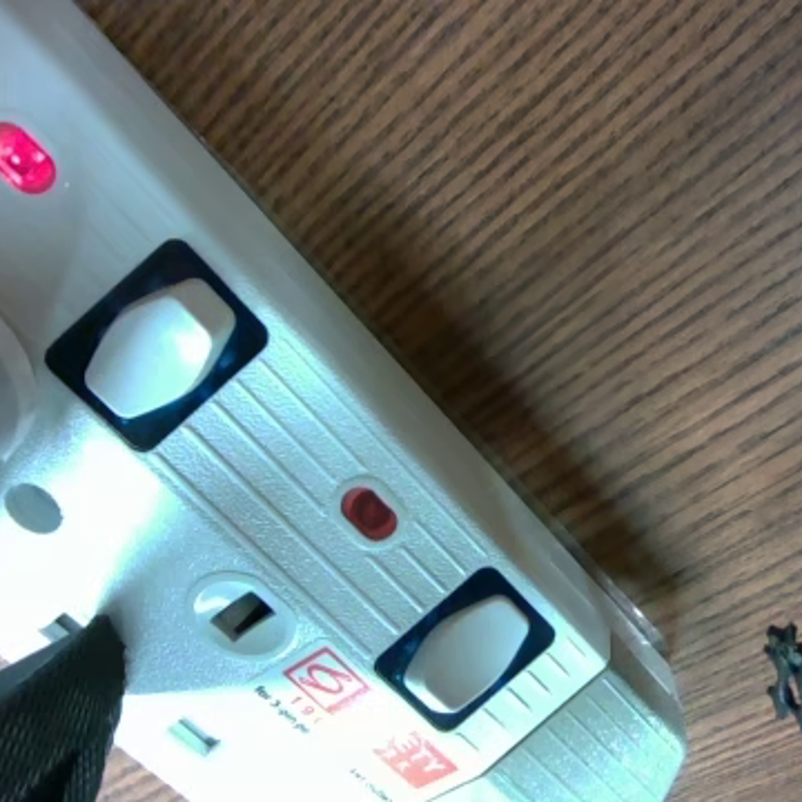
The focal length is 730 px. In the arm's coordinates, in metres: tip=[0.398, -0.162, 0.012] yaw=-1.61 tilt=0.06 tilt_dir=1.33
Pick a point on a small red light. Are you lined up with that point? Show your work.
Small red light: at (16, 154)
Spot straight below the gripper: (470, 664)
Error right in the picture ~ -0.048 m
Error up in the picture ~ 0.063 m
Picture right, in the arm's axes = (cos(yaw), sin(yaw)) = (cos(-1.61), sin(-1.61)) = (-0.039, -0.999)
Picture up, in the arm's axes = (-sin(yaw), cos(yaw)) = (0.999, -0.039)
Move = error right * picture right + error up * picture up = -0.048 * (-0.039, -0.999) + 0.063 * (0.999, -0.039) = (0.065, 0.045) m
Goal = tip + move = (0.398, -0.162) + (0.065, 0.045) = (0.463, -0.117) m
Length of the move = sqrt(0.065**2 + 0.045**2) = 0.079 m
Lined up (within 0.02 m)? 0.079 >= 0.02, so no
